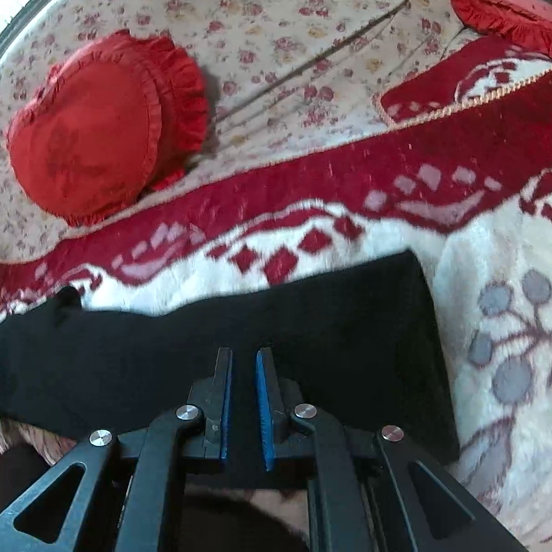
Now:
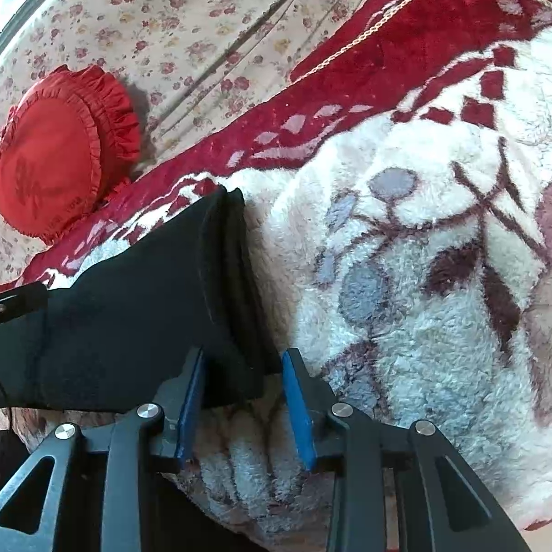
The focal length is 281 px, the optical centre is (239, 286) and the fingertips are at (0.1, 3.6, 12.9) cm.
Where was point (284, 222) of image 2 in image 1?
[446, 294]
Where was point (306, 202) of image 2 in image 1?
[462, 278]
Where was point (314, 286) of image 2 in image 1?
[470, 364]
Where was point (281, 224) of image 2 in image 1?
[444, 296]
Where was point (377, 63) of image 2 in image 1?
[499, 134]
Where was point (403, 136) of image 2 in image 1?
[534, 234]
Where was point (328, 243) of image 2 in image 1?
[482, 327]
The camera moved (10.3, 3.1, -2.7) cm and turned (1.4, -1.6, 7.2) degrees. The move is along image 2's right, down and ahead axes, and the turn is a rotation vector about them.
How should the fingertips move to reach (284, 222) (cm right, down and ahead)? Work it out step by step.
In image 1: (446, 294)
Lens distortion: too large to triangulate
Estimated depth ≈ 15.8 cm
Right of the camera = (x - centre x) × depth / focal length = (284 - 239) × 15.8 / 281 = 2.5 cm
Down from the camera = (y - centre y) × depth / focal length = (222 - 286) × 15.8 / 281 = -3.6 cm
Offset = (right, down, depth) - fingertips = (2.5, -3.6, 15.8) - (0.1, 3.6, 12.9) = (2.4, -7.2, 2.9) cm
Is that point where the fingertips would close? no
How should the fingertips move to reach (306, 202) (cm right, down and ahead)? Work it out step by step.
In image 1: (462, 278)
Lens distortion: too large to triangulate
Estimated depth ≈ 15.6 cm
Right of the camera ≈ 3.9 cm
Down from the camera ≈ -4.9 cm
Offset = (right, down, depth) - fingertips = (3.9, -4.9, 15.6) - (0.1, 3.6, 12.9) = (3.8, -8.5, 2.7) cm
Is that point where the fingertips would close? no
